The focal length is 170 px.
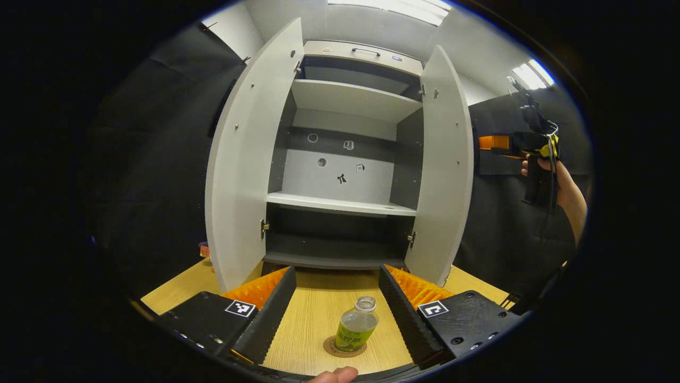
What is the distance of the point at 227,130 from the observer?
0.179m

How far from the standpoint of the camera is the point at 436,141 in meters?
0.401

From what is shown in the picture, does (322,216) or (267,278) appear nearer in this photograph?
(267,278)

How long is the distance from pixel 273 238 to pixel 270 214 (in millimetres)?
133

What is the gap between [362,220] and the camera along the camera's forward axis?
0.706m

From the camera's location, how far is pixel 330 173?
27.42 inches

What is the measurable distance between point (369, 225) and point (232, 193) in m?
0.588

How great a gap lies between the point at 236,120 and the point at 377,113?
59.7 cm

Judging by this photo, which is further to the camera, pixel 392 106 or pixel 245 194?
pixel 392 106

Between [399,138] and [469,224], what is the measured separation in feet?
2.928

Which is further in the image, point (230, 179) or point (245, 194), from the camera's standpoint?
point (245, 194)

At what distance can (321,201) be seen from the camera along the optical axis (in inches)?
19.40

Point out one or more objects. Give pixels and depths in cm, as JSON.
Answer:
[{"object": "table", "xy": [313, 319], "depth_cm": 31.1}]

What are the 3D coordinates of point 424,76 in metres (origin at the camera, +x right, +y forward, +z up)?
(0.309, 0.414, 0.484)

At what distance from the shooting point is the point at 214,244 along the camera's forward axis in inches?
6.91

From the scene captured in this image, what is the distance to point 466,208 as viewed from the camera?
0.286 metres

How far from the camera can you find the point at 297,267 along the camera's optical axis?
57.2 cm

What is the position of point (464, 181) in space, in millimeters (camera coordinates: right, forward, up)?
(269, 291, 31)
